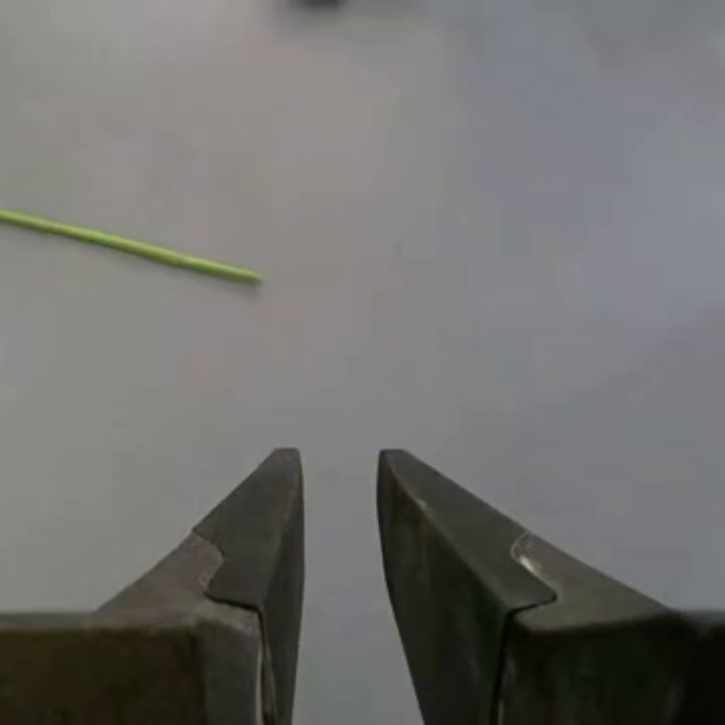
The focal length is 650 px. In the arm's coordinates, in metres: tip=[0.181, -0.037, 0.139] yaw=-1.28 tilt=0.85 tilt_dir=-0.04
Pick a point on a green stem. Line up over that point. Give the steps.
Green stem: pixel (146, 250)
Where the gripper would land: (171, 587)
Offset right in the picture: about -0.022 m
Offset up in the picture: about 0.136 m
Picture right, in the arm's axes = (cos(yaw), sin(yaw)) = (cos(-1.28), sin(-1.28)) = (0.287, -0.958)
Picture up, in the arm's axes = (-sin(yaw), cos(yaw)) = (0.958, 0.287)
Move = offset right * picture right + offset up * picture up = -0.022 * (0.287, -0.958) + 0.136 * (0.958, 0.287) = (0.124, 0.060) m
New position = tip + move = (0.181, -0.037) + (0.124, 0.060) = (0.305, 0.023) m
Length of the move = sqrt(0.124^2 + 0.060^2) = 0.138 m
Lined up already (within 0.02 m)? 0.138 >= 0.02, so no
